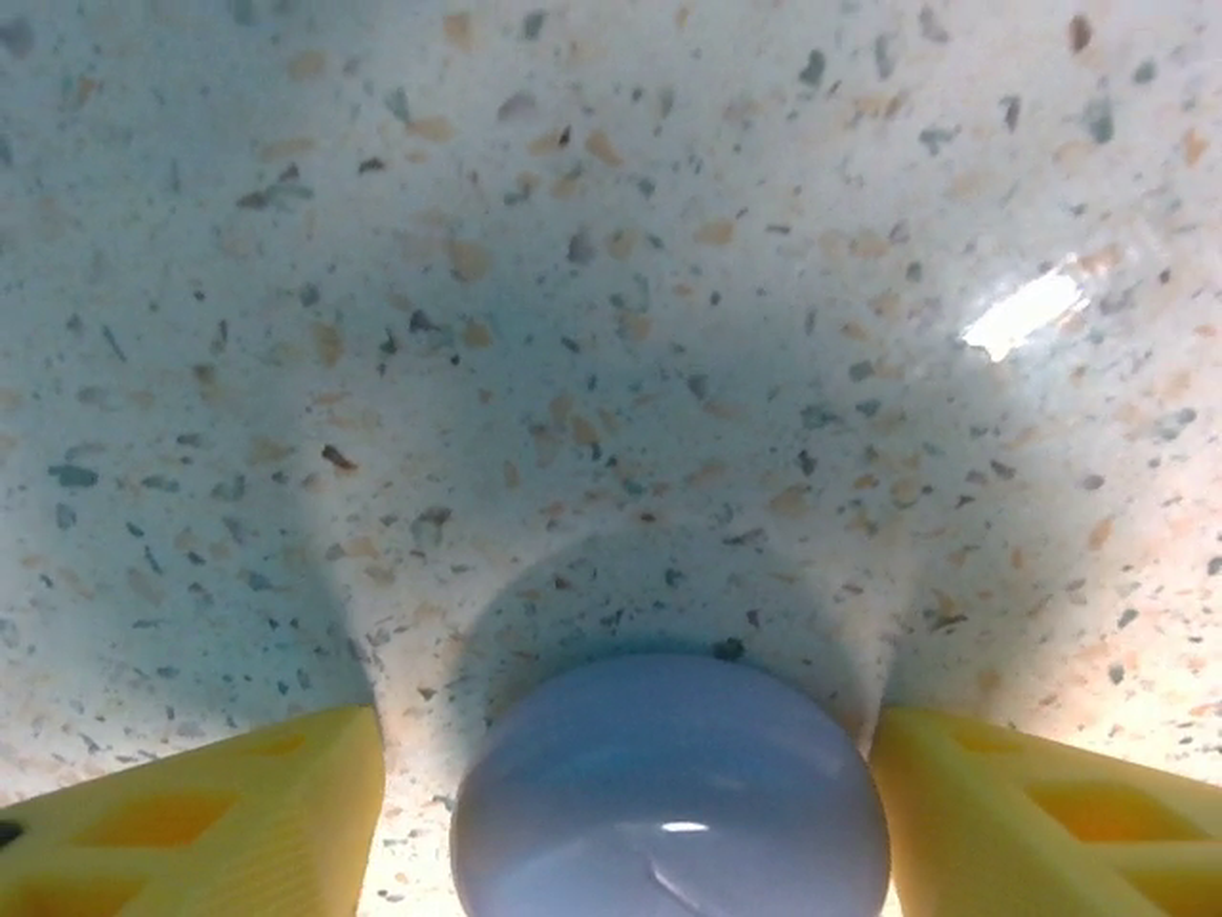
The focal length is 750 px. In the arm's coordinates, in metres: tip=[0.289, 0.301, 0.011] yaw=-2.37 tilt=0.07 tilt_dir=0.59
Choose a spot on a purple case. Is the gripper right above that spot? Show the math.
Purple case: pixel (669, 803)
Going straight down, the gripper lands at: (624, 744)
Error right in the picture ≈ 0.006 m
Error up in the picture ≈ 0.011 m (measured parallel to the ground, though from here the point appears below the landing spot)
Picture right, in the arm's axes = (cos(yaw), sin(yaw)) = (cos(-2.37), sin(-2.37)) = (-0.717, -0.697)
Picture up, in the arm's axes = (-sin(yaw), cos(yaw)) = (0.697, -0.717)
Move = error right * picture right + error up * picture up = 0.006 * (-0.717, -0.697) + 0.011 * (0.697, -0.717) = (0.003, -0.012) m
Target = tip + move = (0.289, 0.301) + (0.003, -0.012) = (0.292, 0.289) m
Length of the move = sqrt(0.003^2 + (-0.012)^2) = 0.012 m
Lined up (within 0.02 m)? 0.012 < 0.02, so yes
